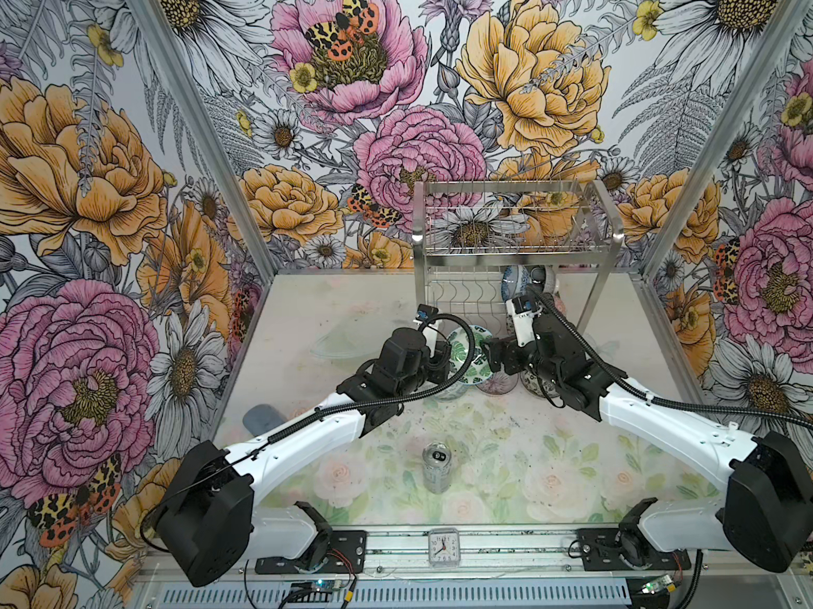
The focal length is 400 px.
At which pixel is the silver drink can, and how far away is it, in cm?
(437, 455), 72.8 cm
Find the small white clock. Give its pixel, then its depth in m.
(443, 545), 0.743 m
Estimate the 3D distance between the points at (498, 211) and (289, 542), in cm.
89.1
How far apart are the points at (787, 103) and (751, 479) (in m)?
0.77
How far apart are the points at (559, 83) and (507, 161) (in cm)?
20.2
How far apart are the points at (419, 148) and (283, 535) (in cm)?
83.4
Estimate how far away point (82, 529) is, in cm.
61.5
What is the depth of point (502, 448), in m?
0.89
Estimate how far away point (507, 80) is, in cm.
85.9
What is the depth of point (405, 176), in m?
1.02
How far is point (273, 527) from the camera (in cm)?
53.3
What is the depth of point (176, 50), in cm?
78.4
